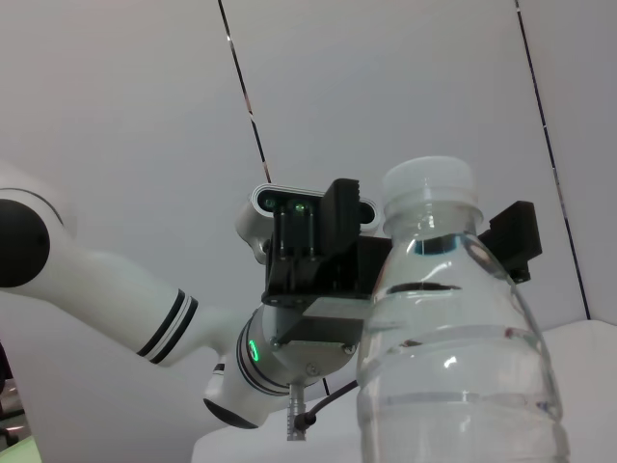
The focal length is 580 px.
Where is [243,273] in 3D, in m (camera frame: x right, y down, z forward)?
(-0.101, 0.057, 0.820)

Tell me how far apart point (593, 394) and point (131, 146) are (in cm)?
63.7

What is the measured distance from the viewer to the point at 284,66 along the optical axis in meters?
0.796

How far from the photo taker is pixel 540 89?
82.2 cm

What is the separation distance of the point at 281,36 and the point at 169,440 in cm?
57.4

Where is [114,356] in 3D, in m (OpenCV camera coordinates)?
(-0.271, 0.167, 0.795)

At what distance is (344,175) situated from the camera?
82.1 cm

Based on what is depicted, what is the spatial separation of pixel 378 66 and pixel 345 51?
1.94 inches

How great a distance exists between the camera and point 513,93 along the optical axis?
0.824 m

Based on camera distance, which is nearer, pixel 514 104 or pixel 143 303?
pixel 143 303

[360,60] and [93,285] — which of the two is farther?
[360,60]

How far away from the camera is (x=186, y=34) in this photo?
77.9 cm

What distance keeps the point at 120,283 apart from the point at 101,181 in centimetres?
37.7

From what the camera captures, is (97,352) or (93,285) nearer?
(93,285)

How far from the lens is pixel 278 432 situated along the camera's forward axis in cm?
75.0

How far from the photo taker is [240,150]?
803mm

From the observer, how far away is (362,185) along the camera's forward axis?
0.824 m

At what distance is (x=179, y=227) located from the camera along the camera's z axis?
80.4 cm

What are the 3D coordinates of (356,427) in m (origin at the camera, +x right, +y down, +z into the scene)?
(0.049, 0.234, 0.703)

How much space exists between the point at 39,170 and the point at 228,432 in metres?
0.430

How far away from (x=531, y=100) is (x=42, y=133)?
2.183 feet
